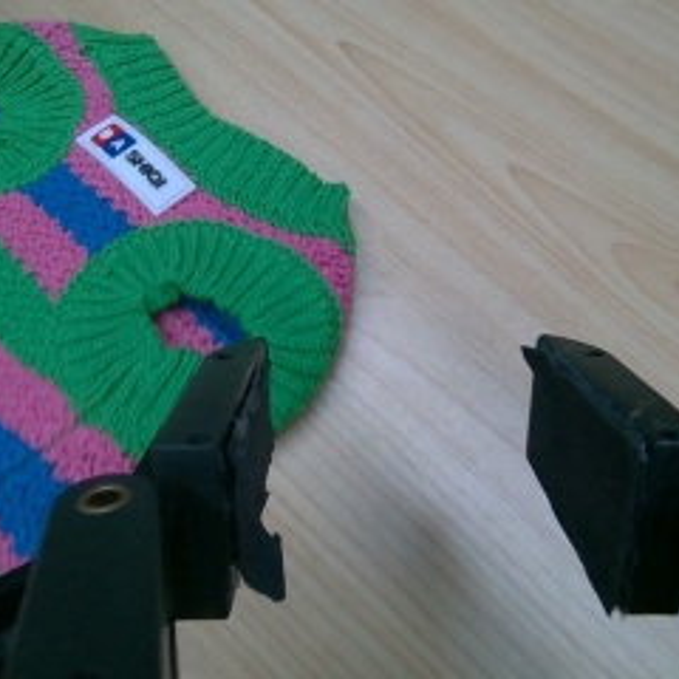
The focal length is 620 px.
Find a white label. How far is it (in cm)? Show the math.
Pixel: (111, 140)
Edge pixels: (121, 179), (152, 146)
Apparent size = √((152 − 121)² + (179 − 146)²) = 45 px
Physical size ≈ 1.3 cm
Distance = focal length × physical size / apparent size = 620 × 1.3 / 45 = 17.9 cm
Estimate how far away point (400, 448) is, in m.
0.144
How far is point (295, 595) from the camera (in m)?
0.129
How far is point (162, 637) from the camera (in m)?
0.049
